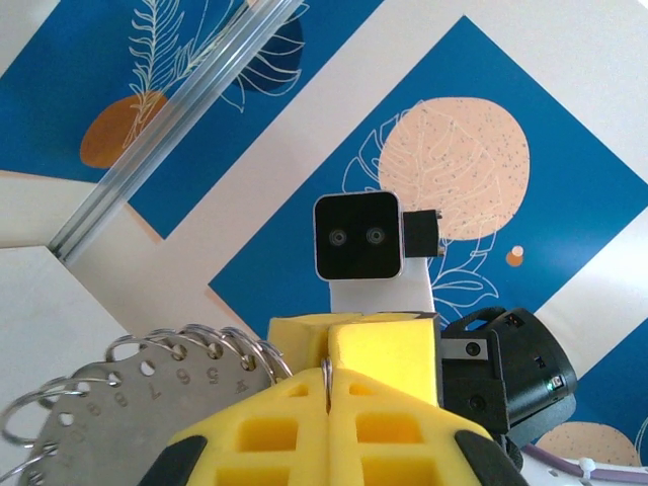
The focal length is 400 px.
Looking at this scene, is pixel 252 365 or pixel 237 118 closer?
pixel 252 365

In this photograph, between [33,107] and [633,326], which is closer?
[33,107]

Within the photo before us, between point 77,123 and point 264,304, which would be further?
point 264,304

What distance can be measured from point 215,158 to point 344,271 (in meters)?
0.56

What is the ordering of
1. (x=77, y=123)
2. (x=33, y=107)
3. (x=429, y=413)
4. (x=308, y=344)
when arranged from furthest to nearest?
(x=77, y=123), (x=33, y=107), (x=308, y=344), (x=429, y=413)

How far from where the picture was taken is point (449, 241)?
650 mm

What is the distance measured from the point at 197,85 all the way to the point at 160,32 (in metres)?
0.13

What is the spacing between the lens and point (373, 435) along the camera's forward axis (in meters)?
0.07

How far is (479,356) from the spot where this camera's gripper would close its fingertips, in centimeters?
9.9

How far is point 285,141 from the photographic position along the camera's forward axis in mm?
674

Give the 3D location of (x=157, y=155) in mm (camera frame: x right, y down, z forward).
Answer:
(-291, -151, 689)

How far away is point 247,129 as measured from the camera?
68.0 cm

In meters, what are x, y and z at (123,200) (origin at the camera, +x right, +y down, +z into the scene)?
(-0.359, -0.074, 0.705)

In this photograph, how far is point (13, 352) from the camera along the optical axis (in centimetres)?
46.6

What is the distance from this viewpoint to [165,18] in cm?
51.7

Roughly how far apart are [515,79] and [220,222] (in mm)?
539

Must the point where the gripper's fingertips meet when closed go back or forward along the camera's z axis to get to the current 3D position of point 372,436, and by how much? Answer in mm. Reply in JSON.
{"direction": "back", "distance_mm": 21}

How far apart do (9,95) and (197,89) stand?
280mm

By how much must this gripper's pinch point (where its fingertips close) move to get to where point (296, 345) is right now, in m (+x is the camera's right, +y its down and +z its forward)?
(-0.009, -0.007, 0.014)

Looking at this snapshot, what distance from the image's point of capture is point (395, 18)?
2.122 ft

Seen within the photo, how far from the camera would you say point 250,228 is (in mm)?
686

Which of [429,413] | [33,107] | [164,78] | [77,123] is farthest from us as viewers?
[164,78]

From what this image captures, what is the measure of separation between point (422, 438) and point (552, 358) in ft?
0.63

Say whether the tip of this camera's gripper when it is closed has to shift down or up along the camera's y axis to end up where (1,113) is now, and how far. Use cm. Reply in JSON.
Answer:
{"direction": "up", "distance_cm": 17.8}

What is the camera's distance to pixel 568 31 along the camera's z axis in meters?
0.62

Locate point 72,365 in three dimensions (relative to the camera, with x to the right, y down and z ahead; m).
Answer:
(-0.330, 0.160, 0.515)

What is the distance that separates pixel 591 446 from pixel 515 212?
0.40 metres
